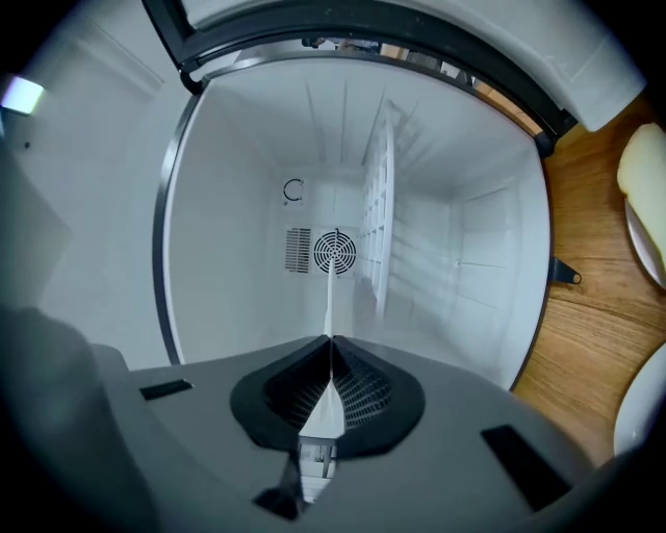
Report the depth value at pixel x=203, y=197. Tell me briefly.
I'd estimate 13.0cm.

Report the depth value at pixel x=398, y=233. Tell me briefly.
I'd estimate 30.3cm.

Report the depth value at pixel x=470, y=226. Tell me briefly.
I'd estimate 24.0cm.

